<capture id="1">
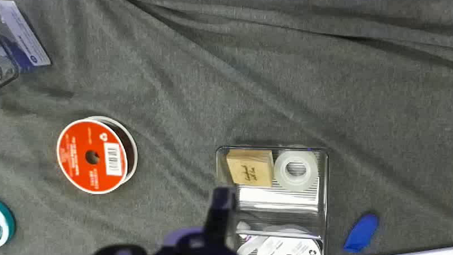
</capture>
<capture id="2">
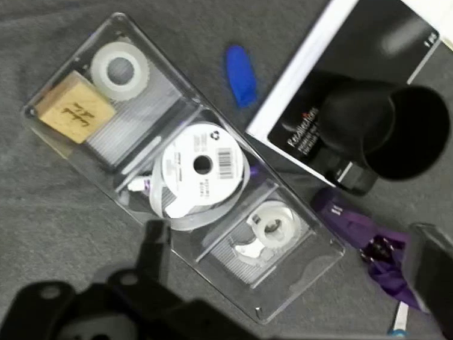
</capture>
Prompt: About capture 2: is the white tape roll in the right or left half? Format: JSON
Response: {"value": "left"}

